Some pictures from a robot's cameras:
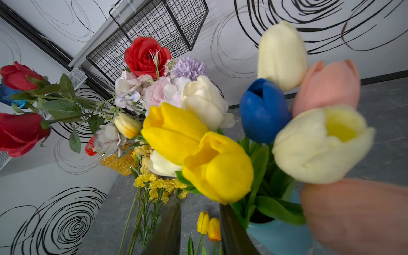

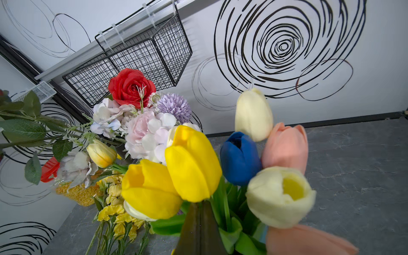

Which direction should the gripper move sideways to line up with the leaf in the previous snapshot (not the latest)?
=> left
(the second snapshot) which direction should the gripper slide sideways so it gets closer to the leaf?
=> left
